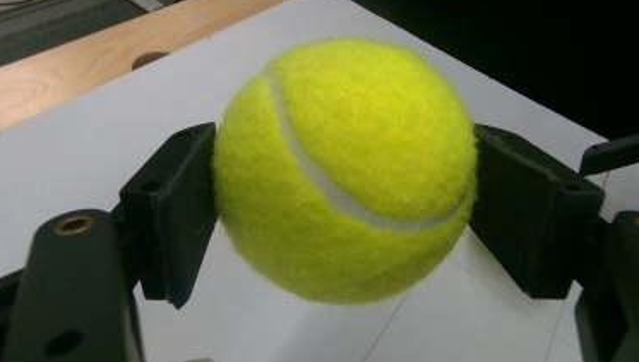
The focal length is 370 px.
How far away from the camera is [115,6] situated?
1.559 meters

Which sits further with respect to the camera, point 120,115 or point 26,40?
point 26,40

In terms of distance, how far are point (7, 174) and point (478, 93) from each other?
42.8 centimetres

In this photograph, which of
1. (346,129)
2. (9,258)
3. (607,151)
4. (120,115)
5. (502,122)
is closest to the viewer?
(346,129)

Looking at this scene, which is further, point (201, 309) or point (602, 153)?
point (602, 153)

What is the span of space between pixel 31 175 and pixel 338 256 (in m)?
0.278

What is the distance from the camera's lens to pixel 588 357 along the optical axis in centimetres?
7.1

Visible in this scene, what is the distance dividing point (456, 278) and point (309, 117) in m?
0.236

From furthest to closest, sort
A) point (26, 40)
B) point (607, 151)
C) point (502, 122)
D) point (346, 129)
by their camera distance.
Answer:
1. point (26, 40)
2. point (502, 122)
3. point (607, 151)
4. point (346, 129)

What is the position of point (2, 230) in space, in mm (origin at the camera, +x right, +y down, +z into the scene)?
(-198, 31, 229)

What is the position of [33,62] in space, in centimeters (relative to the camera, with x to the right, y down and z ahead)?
(-27.5, -11.4, 35.3)

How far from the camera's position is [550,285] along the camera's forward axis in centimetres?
8.2

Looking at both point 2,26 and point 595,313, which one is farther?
point 2,26

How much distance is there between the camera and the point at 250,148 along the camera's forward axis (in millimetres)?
69

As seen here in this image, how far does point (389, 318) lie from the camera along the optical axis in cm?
23.7

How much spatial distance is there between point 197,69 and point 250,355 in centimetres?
26.1

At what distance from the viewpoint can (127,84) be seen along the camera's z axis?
1.064 ft

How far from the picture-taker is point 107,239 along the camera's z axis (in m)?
0.066

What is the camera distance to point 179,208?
0.248 ft

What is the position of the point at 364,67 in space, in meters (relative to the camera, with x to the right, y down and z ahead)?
(0.008, -0.020, 0.067)

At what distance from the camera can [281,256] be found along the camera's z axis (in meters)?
0.070

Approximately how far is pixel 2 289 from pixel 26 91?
1.150 ft
